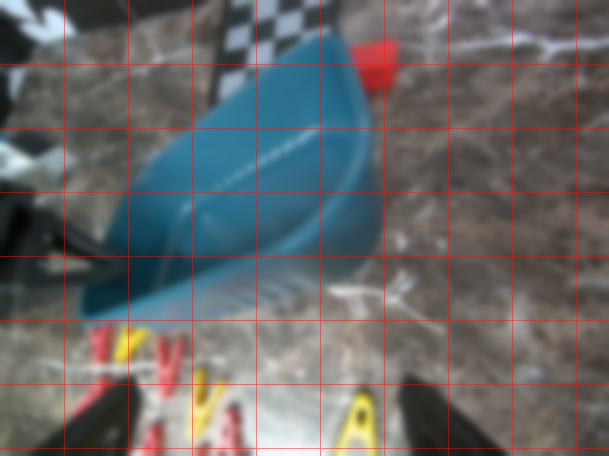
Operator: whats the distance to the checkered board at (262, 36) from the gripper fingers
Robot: 347 mm
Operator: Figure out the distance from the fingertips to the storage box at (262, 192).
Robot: 175 mm
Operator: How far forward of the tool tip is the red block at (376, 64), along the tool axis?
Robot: 237 mm
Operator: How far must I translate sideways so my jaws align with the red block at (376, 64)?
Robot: 104 mm right
